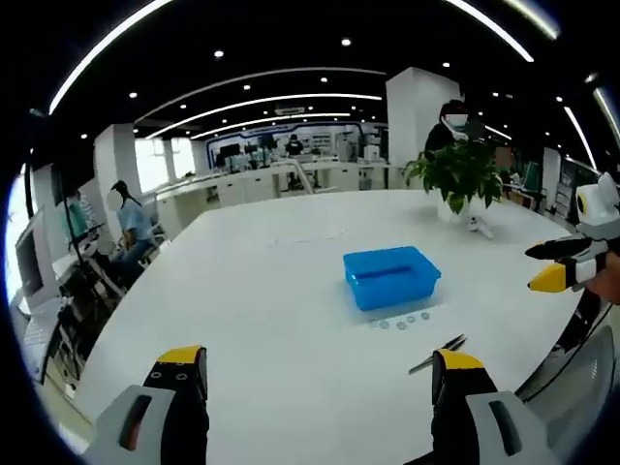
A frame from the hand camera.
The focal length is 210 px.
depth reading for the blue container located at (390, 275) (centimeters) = 42.2
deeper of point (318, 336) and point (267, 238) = point (267, 238)
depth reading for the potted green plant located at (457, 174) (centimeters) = 49.6
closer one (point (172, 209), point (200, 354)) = point (200, 354)
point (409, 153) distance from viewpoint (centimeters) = 260.1
